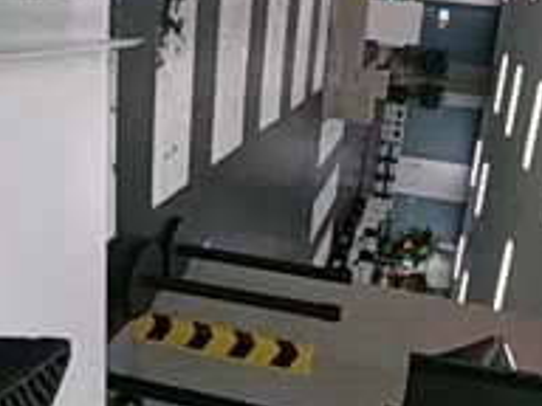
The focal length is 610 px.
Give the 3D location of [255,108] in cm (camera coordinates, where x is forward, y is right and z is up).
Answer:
(409.5, -9.9, 63.8)

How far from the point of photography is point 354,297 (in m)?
3.149

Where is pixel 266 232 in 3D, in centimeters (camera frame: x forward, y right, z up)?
(499.5, -2.6, -23.4)

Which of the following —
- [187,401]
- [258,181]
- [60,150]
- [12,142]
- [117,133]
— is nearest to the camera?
[12,142]

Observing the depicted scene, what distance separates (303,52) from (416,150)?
33.678 ft

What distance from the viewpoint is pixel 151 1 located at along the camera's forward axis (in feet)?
7.822

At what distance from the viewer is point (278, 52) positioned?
4.398 m

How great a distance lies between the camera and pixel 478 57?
14073mm

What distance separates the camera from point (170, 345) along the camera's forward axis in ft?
9.005

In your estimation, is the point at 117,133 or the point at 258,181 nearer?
the point at 117,133

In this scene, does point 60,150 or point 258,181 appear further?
point 258,181

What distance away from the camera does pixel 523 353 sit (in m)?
2.726

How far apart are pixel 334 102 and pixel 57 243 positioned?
6.250m

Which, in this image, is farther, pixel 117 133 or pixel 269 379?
pixel 269 379

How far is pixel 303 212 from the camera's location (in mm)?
6523

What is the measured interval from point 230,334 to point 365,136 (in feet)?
31.720

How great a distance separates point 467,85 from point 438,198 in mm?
2845

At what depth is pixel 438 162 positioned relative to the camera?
583.71 inches

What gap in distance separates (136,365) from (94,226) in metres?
2.247

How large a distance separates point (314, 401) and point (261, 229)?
88.41 inches

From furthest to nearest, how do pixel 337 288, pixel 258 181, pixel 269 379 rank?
pixel 258 181 → pixel 337 288 → pixel 269 379

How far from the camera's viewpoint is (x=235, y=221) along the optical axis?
4.100 m

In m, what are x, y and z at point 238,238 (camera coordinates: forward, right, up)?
(4.219, -0.214, -0.235)
